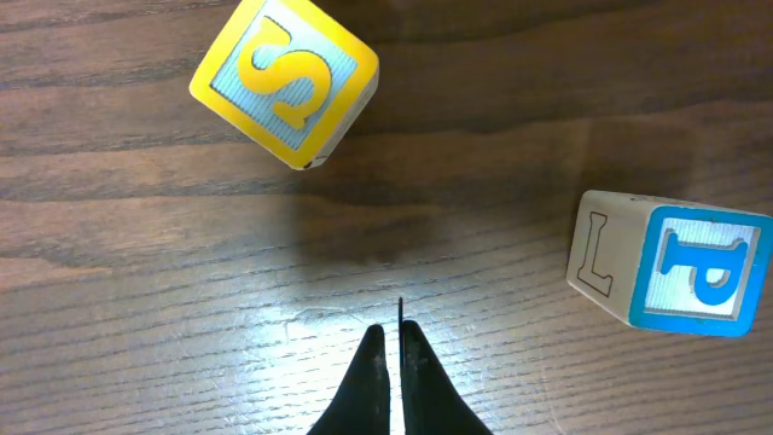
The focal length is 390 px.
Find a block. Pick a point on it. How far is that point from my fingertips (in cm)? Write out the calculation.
Where the fingertips would meet: at (382, 359), depth ≈ 9.5 cm
Block: at (669, 259), depth ≈ 8.8 cm
Ahead = object depth - fingertip depth = 8.8 - 9.5 = -0.7 cm
Right of the fingertips ≈ 6.5 cm
Down from the fingertips ≈ -2.5 cm
Total distance = sqrt(ahead^2 + right^2 + down^2) = sqrt((-0.7)^2 + 6.5^2 + (-2.5)^2) = 7.0 cm
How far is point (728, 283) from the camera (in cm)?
8.9
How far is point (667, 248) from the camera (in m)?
0.087
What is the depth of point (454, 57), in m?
0.112
